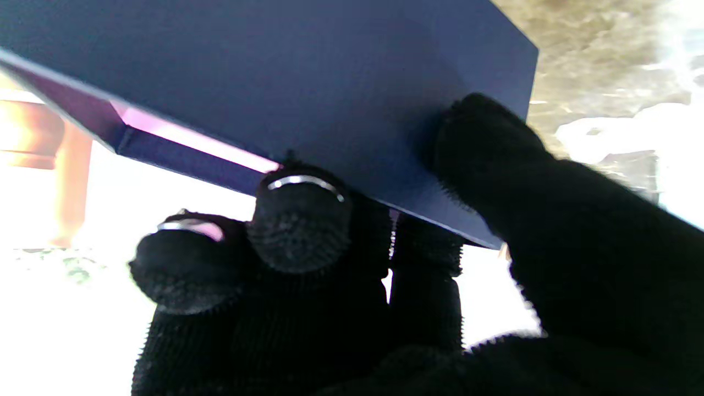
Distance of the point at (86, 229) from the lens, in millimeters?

about 345 mm

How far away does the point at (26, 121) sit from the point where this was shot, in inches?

about 12.8 in

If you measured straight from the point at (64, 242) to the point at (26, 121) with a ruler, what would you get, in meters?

about 0.139 m

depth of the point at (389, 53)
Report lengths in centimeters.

about 9.0 cm

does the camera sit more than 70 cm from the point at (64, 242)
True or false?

false

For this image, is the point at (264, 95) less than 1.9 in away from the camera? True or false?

false

